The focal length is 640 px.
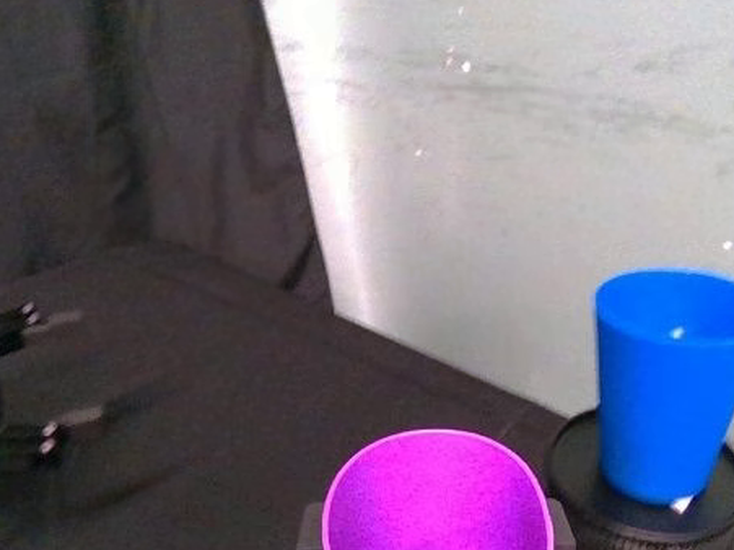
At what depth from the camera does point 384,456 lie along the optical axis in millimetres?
160

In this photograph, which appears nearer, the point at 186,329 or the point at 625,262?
the point at 186,329

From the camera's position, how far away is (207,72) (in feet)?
2.74

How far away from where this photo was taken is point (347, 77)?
915mm

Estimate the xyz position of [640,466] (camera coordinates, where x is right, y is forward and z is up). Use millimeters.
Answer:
(109, 246, -76)

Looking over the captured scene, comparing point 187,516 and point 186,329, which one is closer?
point 187,516

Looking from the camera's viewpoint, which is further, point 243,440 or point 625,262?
point 625,262

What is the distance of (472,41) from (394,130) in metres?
0.18

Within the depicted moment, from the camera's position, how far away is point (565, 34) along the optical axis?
646 millimetres

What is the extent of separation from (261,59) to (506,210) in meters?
0.37

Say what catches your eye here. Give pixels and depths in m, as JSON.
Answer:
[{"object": "purple cup", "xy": [436, 547], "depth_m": 0.169}, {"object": "blue cup", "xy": [676, 379], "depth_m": 0.219}]

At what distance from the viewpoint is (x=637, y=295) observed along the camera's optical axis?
0.27 metres

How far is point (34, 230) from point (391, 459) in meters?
0.74

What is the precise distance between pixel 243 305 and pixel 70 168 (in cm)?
30.5

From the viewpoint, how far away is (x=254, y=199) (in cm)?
90.3

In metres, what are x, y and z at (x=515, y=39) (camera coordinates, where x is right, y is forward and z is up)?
(0.158, 0.692, 0.249)

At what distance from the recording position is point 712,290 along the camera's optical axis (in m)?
0.26

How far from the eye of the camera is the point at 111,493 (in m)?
0.42
